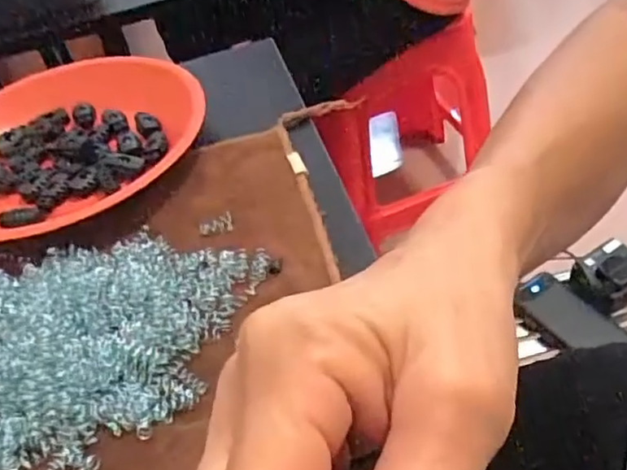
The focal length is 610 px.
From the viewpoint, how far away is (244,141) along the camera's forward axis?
412mm

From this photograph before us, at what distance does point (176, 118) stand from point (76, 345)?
0.648 ft

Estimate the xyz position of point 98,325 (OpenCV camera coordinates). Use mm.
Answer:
(-105, 45, 302)

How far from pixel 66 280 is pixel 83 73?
21.7 centimetres

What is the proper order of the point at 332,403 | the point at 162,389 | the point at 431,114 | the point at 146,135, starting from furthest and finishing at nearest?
the point at 431,114
the point at 146,135
the point at 162,389
the point at 332,403

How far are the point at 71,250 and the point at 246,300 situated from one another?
0.11 meters

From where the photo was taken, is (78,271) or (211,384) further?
(78,271)

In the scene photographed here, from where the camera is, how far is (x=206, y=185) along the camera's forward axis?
1.289 ft

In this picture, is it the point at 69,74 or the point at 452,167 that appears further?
the point at 452,167

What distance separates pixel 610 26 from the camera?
31.7 centimetres

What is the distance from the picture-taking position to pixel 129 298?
31.3 cm

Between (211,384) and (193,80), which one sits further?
(193,80)

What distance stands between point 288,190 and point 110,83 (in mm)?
184

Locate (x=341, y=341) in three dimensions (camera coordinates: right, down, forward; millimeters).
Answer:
(6, 24, 137)

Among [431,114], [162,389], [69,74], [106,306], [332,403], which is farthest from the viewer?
[431,114]

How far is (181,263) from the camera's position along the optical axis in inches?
13.04

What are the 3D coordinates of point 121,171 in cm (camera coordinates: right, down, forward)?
(-12.3, -4.0, 39.9)

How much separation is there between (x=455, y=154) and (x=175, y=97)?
118.4 centimetres

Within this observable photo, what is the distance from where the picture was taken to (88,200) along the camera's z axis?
0.39 metres

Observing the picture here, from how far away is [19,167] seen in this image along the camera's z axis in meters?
0.42

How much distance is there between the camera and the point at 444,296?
153mm

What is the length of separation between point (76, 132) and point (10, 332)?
0.603 feet

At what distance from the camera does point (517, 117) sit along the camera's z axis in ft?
0.87
